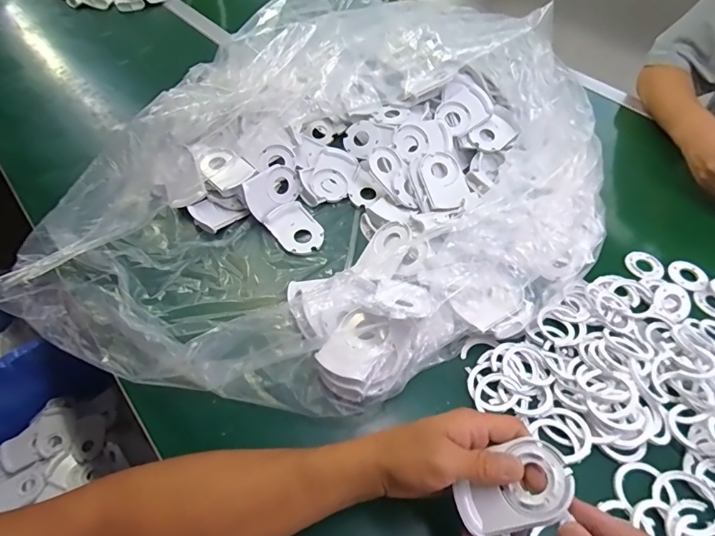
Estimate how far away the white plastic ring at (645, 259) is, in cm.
55.4
